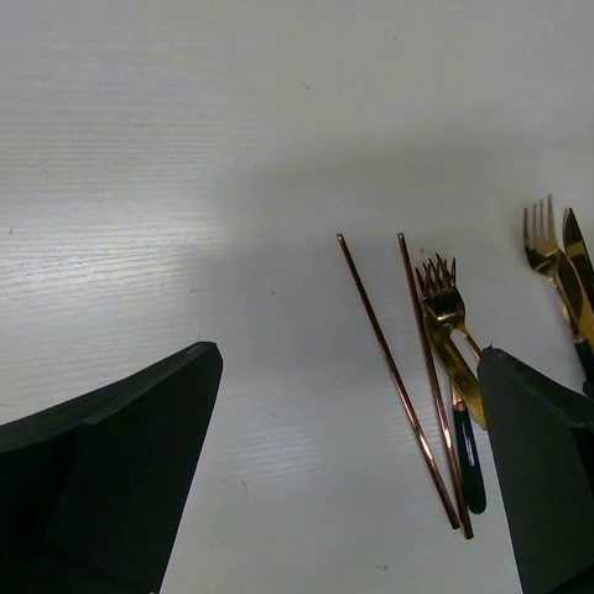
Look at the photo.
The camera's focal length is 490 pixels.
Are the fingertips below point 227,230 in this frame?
yes
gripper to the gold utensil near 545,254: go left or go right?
right
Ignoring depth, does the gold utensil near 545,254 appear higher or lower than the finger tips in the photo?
higher
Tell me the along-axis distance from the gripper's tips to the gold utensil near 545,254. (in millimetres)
163 mm
